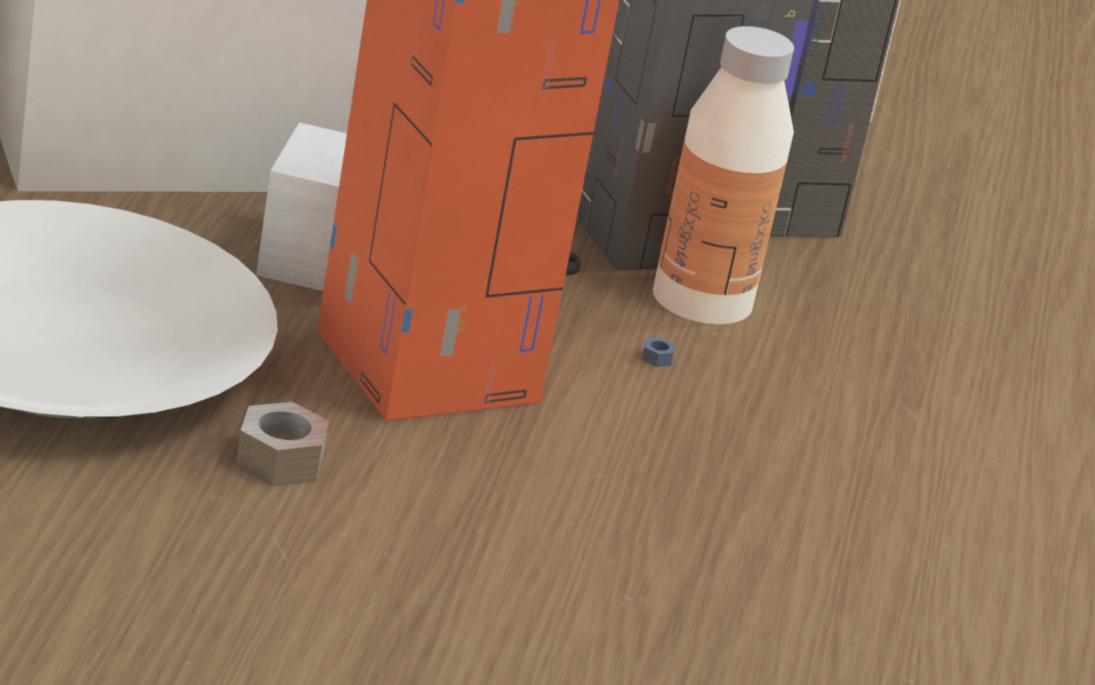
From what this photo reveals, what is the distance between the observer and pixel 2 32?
1.347m

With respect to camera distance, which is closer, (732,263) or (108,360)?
(108,360)

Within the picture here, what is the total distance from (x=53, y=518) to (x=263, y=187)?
0.960 ft

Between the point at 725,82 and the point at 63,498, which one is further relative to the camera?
the point at 725,82

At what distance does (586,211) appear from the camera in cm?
137.4

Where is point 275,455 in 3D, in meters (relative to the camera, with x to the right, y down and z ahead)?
(-0.105, 0.044, 1.140)

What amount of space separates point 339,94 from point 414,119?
198 millimetres

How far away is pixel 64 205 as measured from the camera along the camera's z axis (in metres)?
1.266

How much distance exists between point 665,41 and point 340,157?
0.151 m

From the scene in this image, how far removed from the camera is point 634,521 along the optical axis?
1.169 m

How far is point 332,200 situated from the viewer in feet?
4.151

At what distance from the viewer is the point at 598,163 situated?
1359mm

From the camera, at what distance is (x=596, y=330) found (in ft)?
4.258

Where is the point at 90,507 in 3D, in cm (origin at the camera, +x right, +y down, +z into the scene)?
(-17.3, 6.2, 111.4)

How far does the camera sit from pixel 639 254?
1.349m

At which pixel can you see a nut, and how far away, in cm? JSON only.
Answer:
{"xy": [658, 352], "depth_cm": 127.6}

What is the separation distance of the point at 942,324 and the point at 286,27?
0.329m

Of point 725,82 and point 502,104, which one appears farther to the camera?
point 725,82
